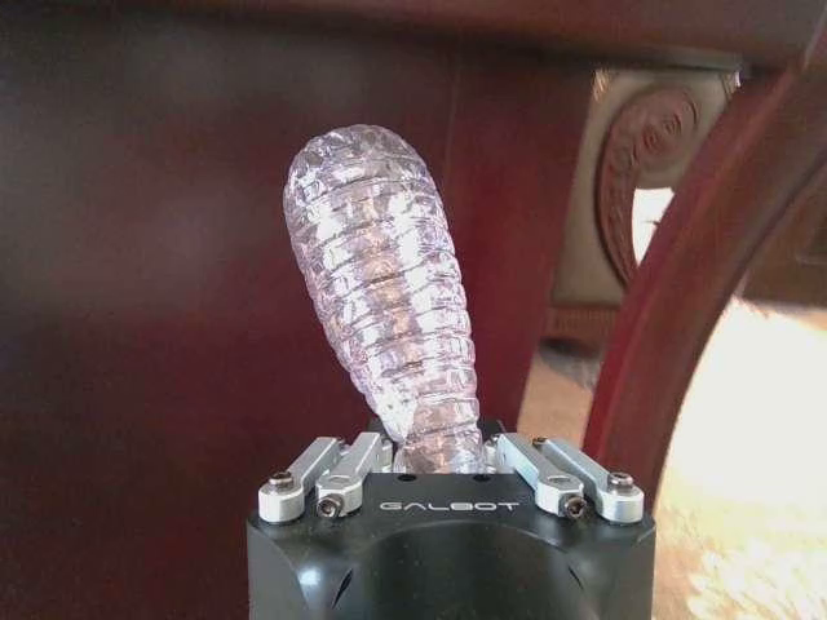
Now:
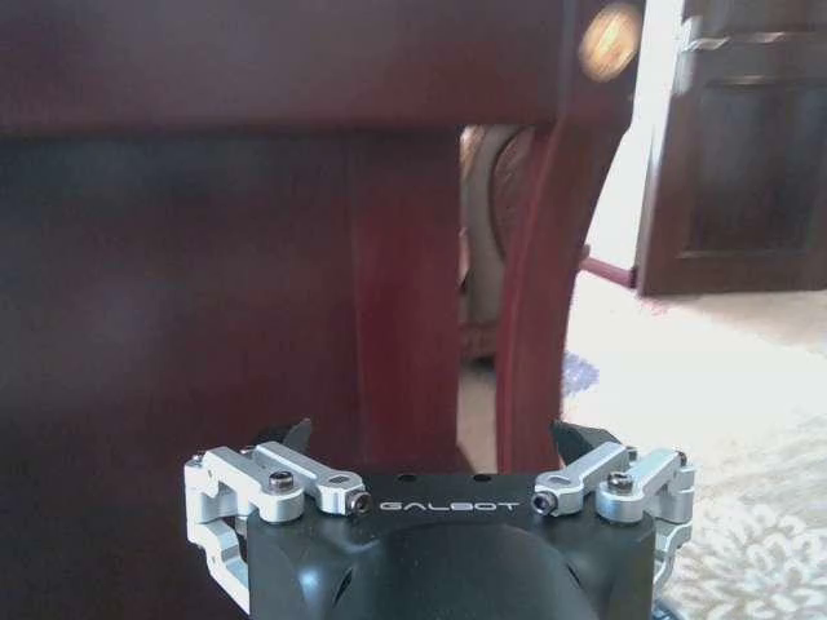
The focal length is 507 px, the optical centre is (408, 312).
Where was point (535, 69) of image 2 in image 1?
out of view
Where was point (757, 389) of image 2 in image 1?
out of view
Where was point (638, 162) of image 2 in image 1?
hidden
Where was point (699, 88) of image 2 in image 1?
out of view
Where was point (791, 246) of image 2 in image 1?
out of view
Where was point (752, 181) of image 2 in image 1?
out of view
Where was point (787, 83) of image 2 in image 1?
out of view
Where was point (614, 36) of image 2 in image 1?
out of view
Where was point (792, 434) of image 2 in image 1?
out of view
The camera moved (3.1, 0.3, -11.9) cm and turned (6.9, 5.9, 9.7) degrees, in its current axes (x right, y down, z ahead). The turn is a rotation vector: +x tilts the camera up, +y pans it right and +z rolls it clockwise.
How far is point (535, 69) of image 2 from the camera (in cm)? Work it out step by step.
Same point in image 1: out of view, so can't triangulate
Depth by eye ~ 39.0 cm
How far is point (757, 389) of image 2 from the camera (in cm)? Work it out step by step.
Same point in image 1: out of view, so can't triangulate
Depth by eye ~ 133.2 cm
